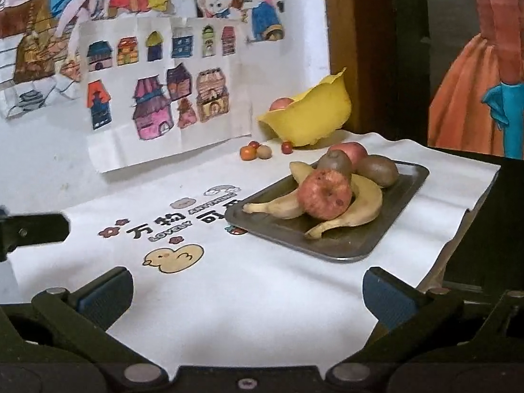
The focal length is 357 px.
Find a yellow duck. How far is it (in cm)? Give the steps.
Location: (174, 257)
Endpoints: (142, 264), (202, 256)
Size in the image = sqrt((202 - 142)^2 + (264 - 256)^2) = 61 px
Physical size ≈ 7.0 cm
Distance = focal length * physical size / size in the image = 357 * 7.0 / 61 = 41.0 cm
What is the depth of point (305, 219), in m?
0.455
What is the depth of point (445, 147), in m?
0.923
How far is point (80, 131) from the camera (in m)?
0.532
